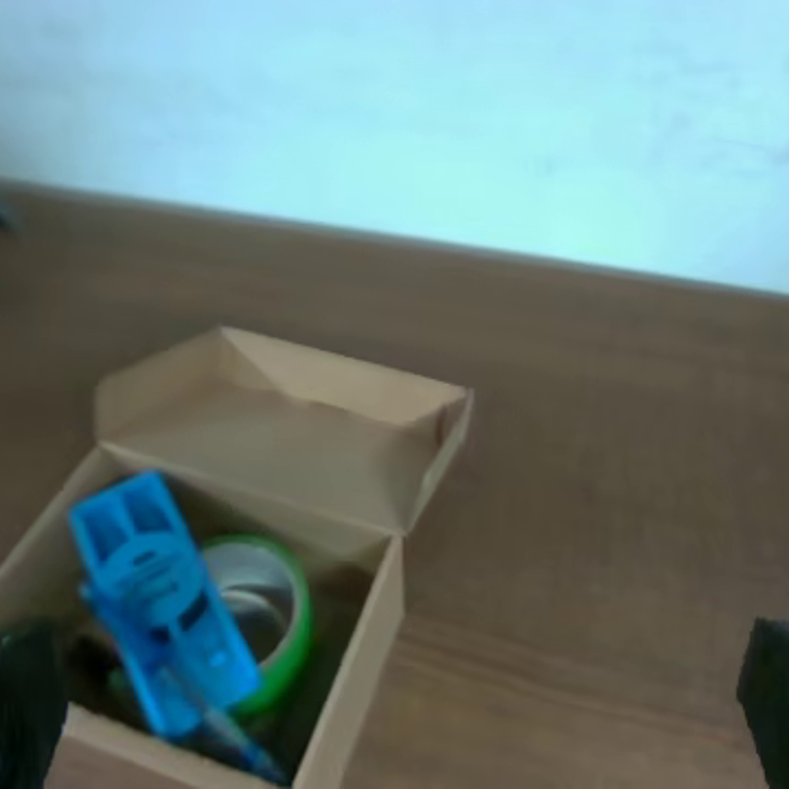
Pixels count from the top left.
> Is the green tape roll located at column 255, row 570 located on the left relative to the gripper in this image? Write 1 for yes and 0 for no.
1
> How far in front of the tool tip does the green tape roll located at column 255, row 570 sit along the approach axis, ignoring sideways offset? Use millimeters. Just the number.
259
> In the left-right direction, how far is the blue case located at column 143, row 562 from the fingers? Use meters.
left 0.139
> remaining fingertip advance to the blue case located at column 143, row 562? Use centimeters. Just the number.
22.6
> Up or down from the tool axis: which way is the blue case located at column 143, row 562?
down
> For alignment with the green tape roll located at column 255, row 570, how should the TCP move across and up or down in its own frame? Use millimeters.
left 90, then down 194
